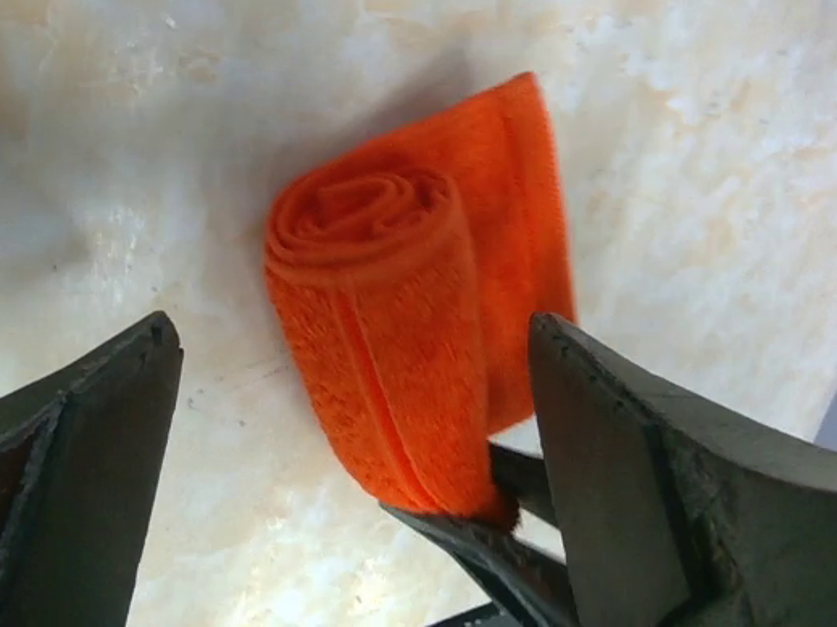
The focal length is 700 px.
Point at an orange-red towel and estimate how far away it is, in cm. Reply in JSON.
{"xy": [418, 232], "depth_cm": 16.8}
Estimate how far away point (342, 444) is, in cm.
19.2
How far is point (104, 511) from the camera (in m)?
0.104
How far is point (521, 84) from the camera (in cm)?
20.1
